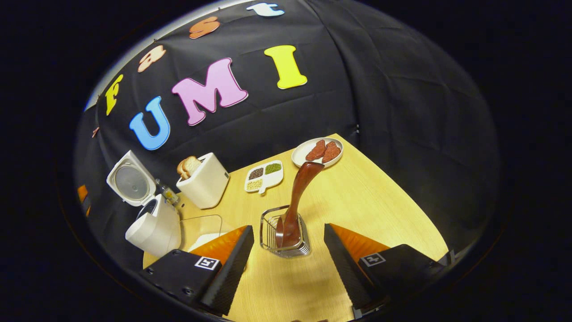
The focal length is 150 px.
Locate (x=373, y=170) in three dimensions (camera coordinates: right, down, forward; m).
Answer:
(0.252, 0.019, 0.359)

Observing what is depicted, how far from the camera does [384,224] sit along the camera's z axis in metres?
0.220

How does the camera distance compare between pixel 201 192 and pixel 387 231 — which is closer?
pixel 387 231

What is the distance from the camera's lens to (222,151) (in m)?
0.710

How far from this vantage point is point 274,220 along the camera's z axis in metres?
0.261

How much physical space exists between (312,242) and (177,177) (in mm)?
868

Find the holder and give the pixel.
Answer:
[283, 235]

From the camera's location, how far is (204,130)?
2.082ft

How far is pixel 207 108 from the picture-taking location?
58.1cm

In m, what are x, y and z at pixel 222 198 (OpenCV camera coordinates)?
(-0.252, 0.151, 0.516)

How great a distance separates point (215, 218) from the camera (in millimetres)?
417

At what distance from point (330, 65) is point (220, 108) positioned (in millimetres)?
633

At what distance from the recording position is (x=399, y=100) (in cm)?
44.8

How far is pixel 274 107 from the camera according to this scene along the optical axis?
649 mm

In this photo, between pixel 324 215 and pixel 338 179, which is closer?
pixel 324 215

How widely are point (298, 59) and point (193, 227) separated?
960 mm

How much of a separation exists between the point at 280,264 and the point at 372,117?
84.1cm

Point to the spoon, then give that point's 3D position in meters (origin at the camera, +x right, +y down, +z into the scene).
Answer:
(297, 201), at (0.018, 0.067, 0.224)

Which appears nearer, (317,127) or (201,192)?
(201,192)
